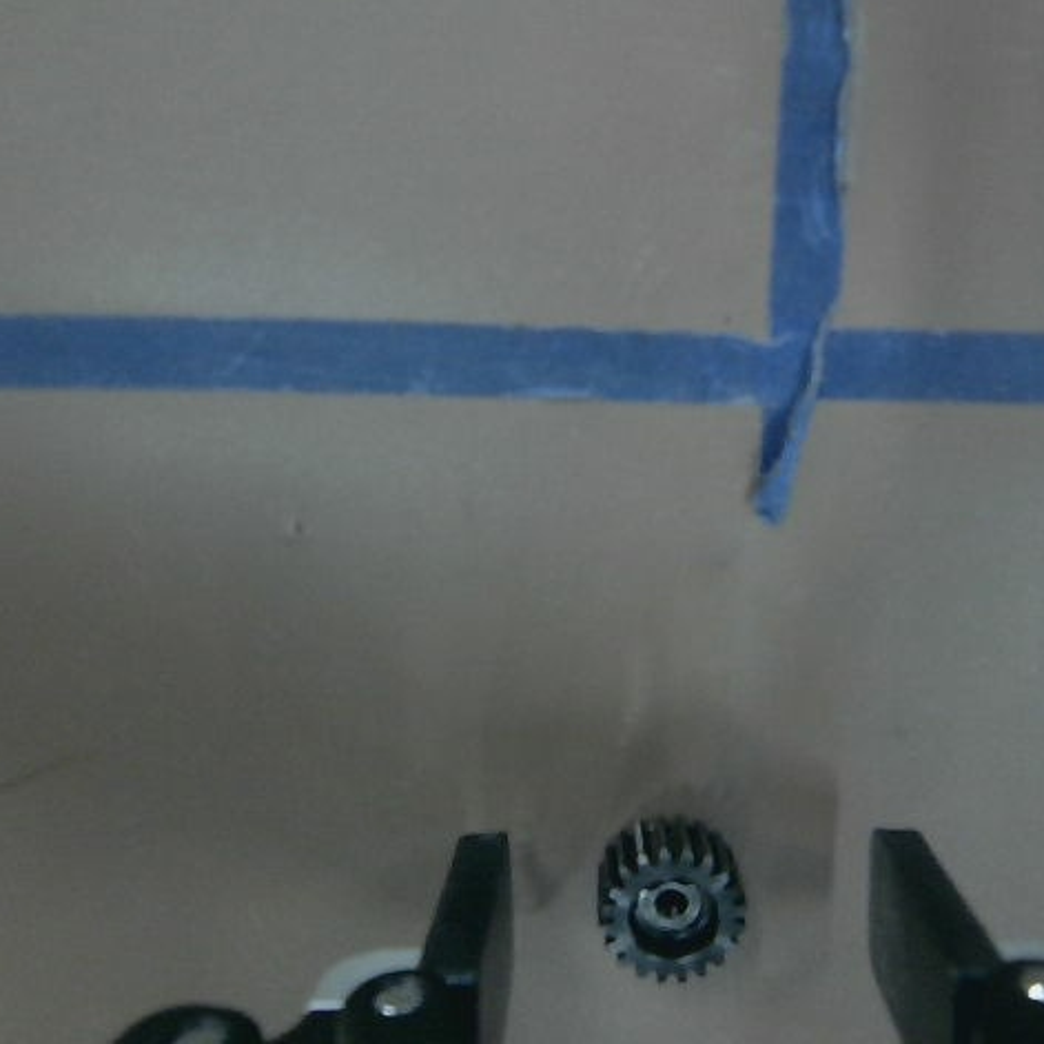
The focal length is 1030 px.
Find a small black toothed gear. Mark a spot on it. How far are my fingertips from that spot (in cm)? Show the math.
Where the fingertips would meet: pixel (688, 884), depth: about 16.0 cm
Small black toothed gear: pixel (670, 878), depth: about 15.0 cm
Ahead = object depth - fingertip depth = 15.0 - 16.0 = -1.0 cm
Right of the fingertips: about -0.3 cm
Down from the fingertips: about -0.4 cm
Total distance = sqrt(ahead^2 + right^2 + down^2) = sqrt((-1.0)^2 + (-0.3)^2 + (-0.4)^2) = 1.1 cm
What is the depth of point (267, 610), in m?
0.148
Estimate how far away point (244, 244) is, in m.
0.138
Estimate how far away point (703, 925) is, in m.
0.154
